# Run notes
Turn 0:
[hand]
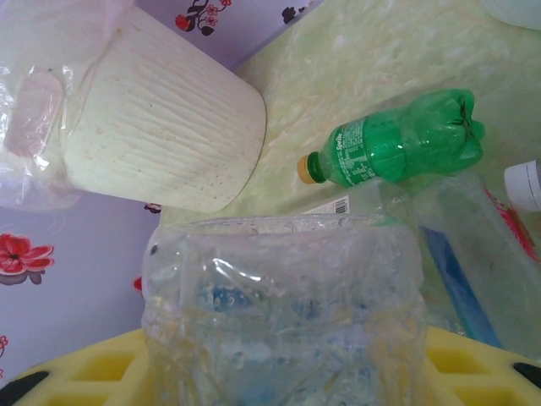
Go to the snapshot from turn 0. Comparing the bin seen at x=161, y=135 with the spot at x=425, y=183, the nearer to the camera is the spot at x=425, y=183.
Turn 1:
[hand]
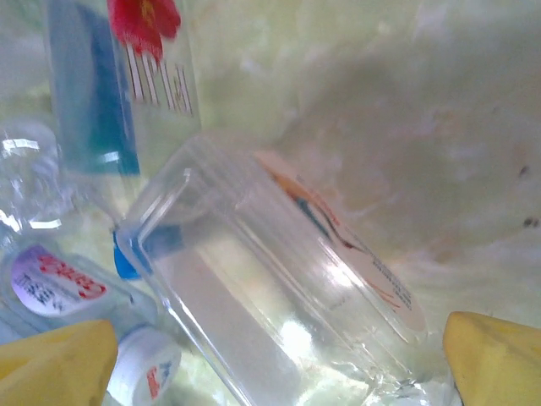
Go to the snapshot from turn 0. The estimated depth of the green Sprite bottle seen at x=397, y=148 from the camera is 24 cm.
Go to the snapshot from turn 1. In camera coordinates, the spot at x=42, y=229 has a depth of 16 cm.
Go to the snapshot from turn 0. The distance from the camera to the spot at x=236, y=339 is 7 cm.
